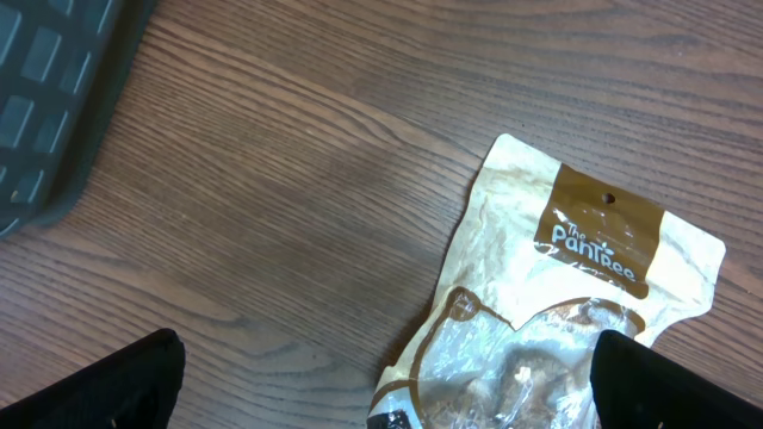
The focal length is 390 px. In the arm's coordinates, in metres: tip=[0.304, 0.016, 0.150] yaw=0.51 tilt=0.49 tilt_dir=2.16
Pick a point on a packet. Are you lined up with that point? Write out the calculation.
Packet: at (576, 262)
Spot straight below the gripper: (391, 275)
Error right in the picture ~ 0.105 m
Error up in the picture ~ 0.012 m
Picture right, in the arm's axes = (cos(yaw), sin(yaw)) = (cos(0.51), sin(0.51)) = (0.873, 0.488)
Picture up, in the arm's axes = (-sin(yaw), cos(yaw)) = (-0.488, 0.873)
Move = error right * picture right + error up * picture up = 0.105 * (0.873, 0.488) + 0.012 * (-0.488, 0.873) = (0.086, 0.062) m
New position = tip + move = (0.304, 0.016) + (0.086, 0.062) = (0.390, 0.078) m
Distance to move = sqrt(0.086**2 + 0.062**2) = 0.106 m
Lined up (within 0.02 m)? 0.106 >= 0.02, so no
